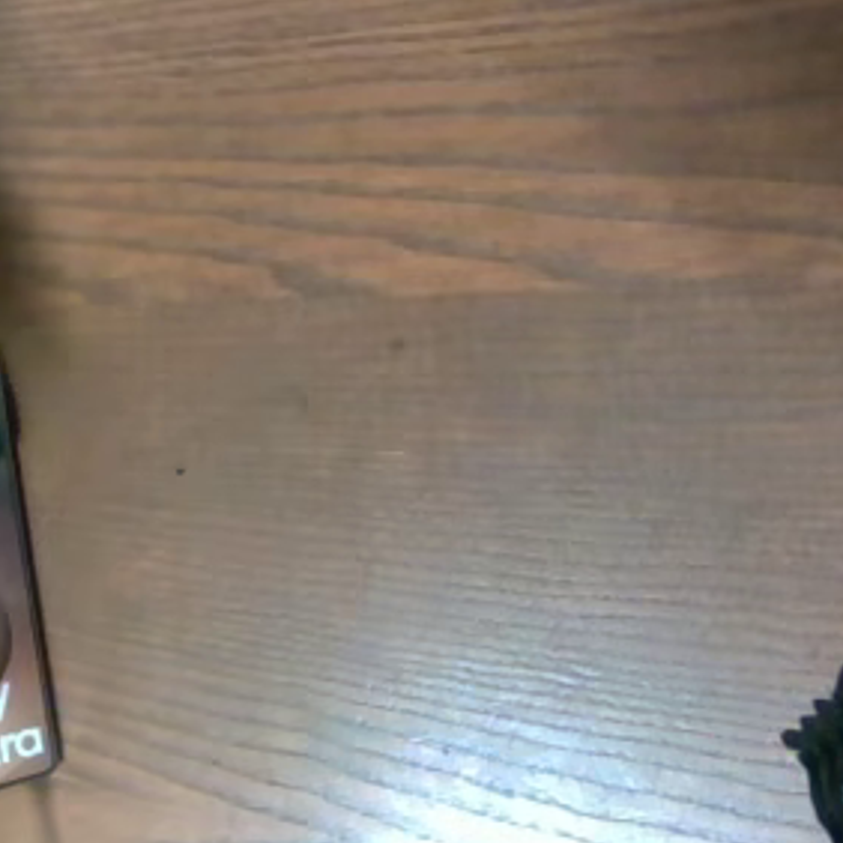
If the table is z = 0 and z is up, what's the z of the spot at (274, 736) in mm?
~0 millimeters
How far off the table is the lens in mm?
~301 millimeters
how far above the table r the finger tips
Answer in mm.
~213 millimeters
